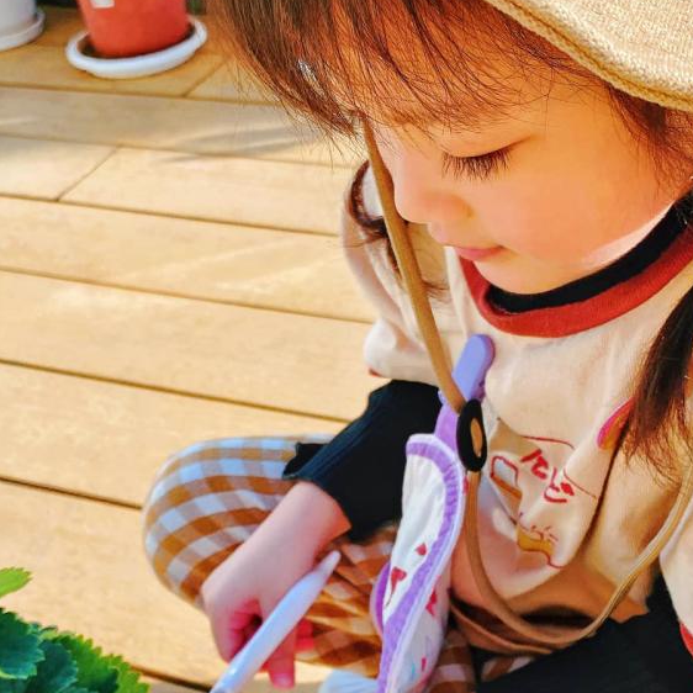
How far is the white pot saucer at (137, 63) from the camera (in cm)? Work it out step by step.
Edges: (66, 59), (206, 43)
True span ≈ 23.4 cm
Apparent span = sqrt((206 - 66)^2 + (59 - 43)^2) = 141 px
Focal length ≈ 1230 px
Distance = focal length * true span / apparent span = 1230 * 23.4 / 141 = 204.1 cm
